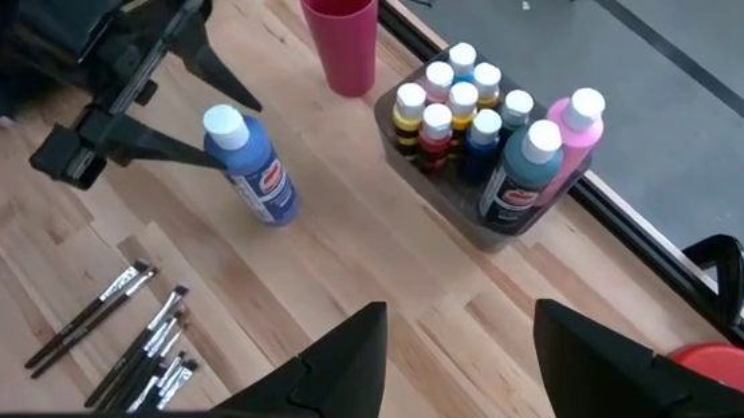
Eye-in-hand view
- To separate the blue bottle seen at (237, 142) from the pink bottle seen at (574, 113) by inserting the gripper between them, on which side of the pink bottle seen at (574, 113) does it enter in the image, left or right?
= left
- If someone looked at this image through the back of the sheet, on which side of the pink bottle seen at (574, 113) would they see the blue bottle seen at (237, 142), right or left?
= right
